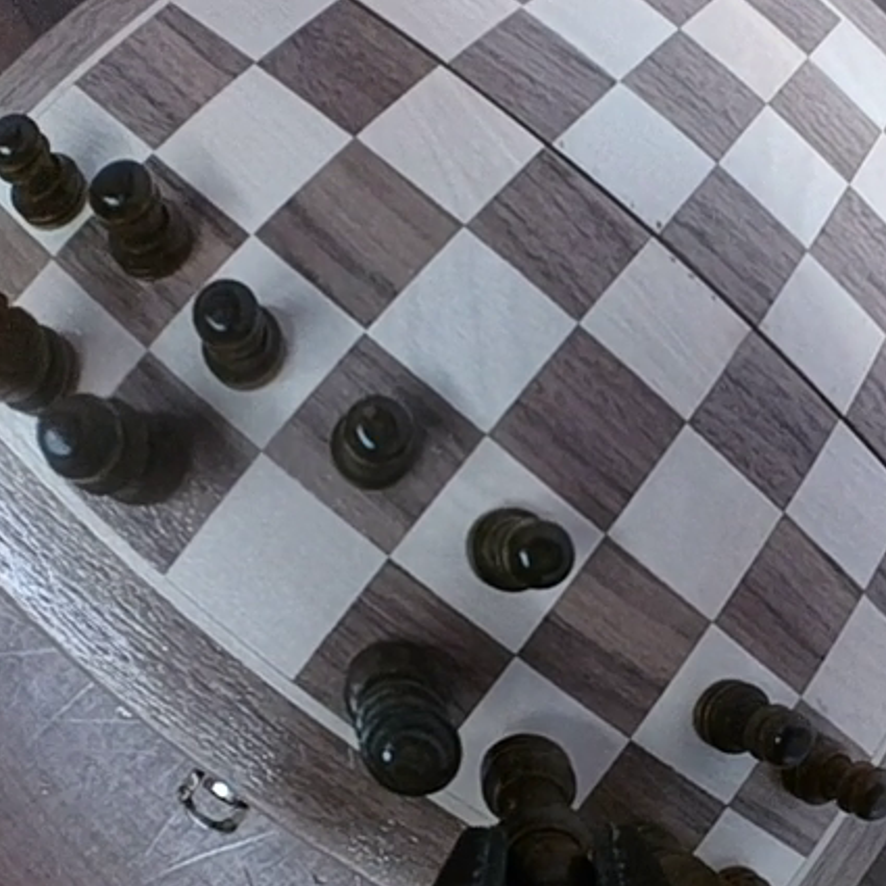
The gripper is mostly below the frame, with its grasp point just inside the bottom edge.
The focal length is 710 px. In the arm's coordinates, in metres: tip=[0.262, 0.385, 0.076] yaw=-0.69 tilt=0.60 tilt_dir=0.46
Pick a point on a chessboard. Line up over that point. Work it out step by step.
Chessboard: at (711, 292)
Going straight down, the gripper lands at: (551, 857)
Offset right in the image ≈ 0.049 m
Offset up in the image ≈ 0.103 m
Image right, in the arm's axes = (cos(yaw), sin(yaw)) = (cos(-0.69), sin(-0.69)) = (0.771, -0.637)
Image up, in the arm's axes = (-sin(yaw), cos(yaw)) = (0.637, 0.771)
Move = offset right × image right + offset up × image up = 0.049 × (0.771, -0.637) + 0.103 × (0.637, 0.771) = (0.103, 0.048) m
Goal = tip + move = (0.262, 0.385) + (0.103, 0.048) = (0.365, 0.433) m
Distance to move = √(0.103² + 0.048²) = 0.114 m
Lined up already (within 0.02 m)? 0.114 ≥ 0.02, so no
